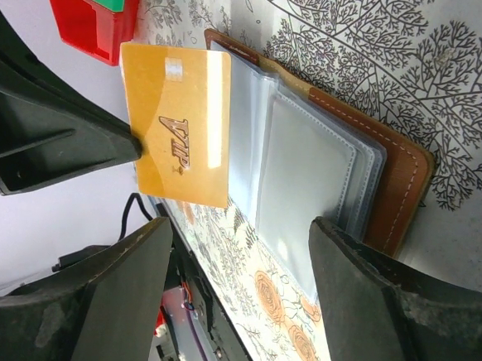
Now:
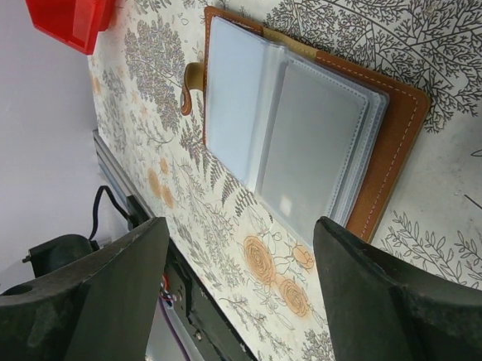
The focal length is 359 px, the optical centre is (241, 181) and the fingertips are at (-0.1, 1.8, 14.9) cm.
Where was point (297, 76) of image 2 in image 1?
[284, 112]
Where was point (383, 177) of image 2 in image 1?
[382, 242]
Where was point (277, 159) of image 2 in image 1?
[272, 200]
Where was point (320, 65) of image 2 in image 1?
[312, 105]
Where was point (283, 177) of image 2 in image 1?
[278, 220]
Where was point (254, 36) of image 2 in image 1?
[248, 64]
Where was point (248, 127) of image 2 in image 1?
[247, 163]
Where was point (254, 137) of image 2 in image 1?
[252, 173]
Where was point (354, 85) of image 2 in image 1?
[343, 132]
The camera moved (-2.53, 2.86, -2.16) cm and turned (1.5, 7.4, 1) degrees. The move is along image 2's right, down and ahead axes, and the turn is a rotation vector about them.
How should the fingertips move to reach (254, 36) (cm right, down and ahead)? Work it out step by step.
In image 1: (248, 64)
Lens distortion: small
Corrected for the turn = (248, 64) rotated by (-1.5, -7.4, -1) degrees = (200, 74)
Shift in x = 200 - 254 = -54 px
Pixels from centre = 200 - 241 = -41 px
Depth = (focal length * move right - pixels from centre * move ahead) / shift = (359 * (-2.53) - (-41) * (-2.16)) / (-54) = (-908.27 - 88.56) / (-54) = -996.83 / (-54) = 18.5 cm
Right of the camera = (x - centre x) * depth / focal length = (254 - 241) * 18.5 / 359 = 0.7 cm
Down from the camera = (y - centre y) * depth / focal length = (36 - 181) * 18.5 / 359 = -7.5 cm
Offset = (right, down, depth) - fingertips = (0.7, -7.5, 18.5) - (-0.1, 1.8, 14.9) = (0.8, -9.3, 3.6) cm
Would the fingertips close on that exact spot? no
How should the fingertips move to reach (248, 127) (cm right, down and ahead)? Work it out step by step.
In image 1: (247, 163)
Lens distortion: small
Corrected for the turn = (247, 163) rotated by (-1.5, -7.4, -1) degrees = (200, 173)
Shift in x = 200 - 248 = -48 px
Pixels from centre = 200 - 241 = -41 px
Depth = (focal length * move right - pixels from centre * move ahead) / shift = (359 * (-2.53) - (-41) * (-2.16)) / (-48) = (-908.27 - 88.56) / (-48) = -996.83 / (-48) = 20.8 cm
Right of the camera = (x - centre x) * depth / focal length = (248 - 241) * 20.8 / 359 = 0.4 cm
Down from the camera = (y - centre y) * depth / focal length = (127 - 181) * 20.8 / 359 = -3.1 cm
Offset = (right, down, depth) - fingertips = (0.4, -3.1, 20.8) - (-0.1, 1.8, 14.9) = (0.5, -4.9, 5.9) cm
Would the fingertips close on that exact spot? no
